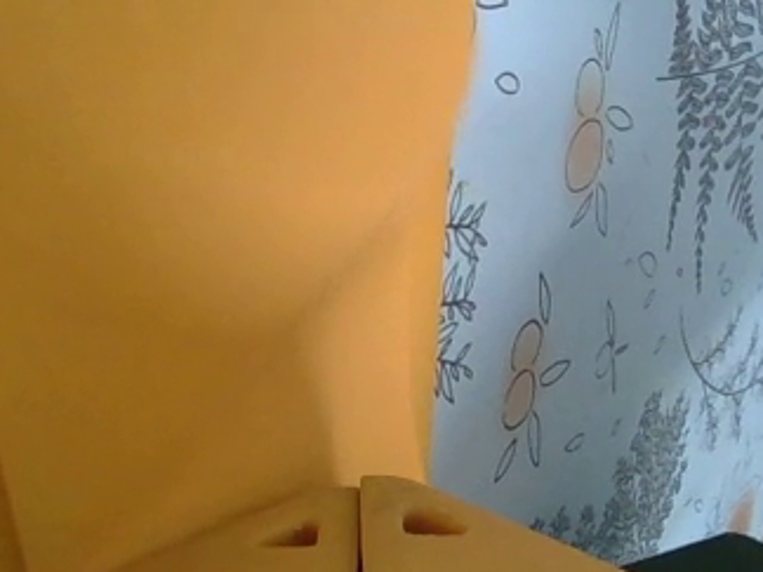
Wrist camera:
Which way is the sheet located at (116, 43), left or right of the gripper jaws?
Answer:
I'd say left.
